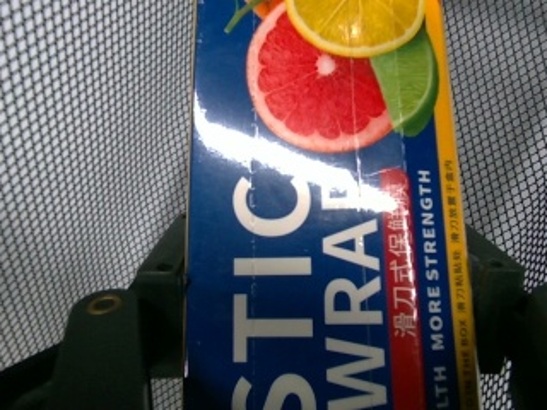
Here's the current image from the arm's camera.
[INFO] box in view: Yep
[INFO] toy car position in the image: No toy car in this image
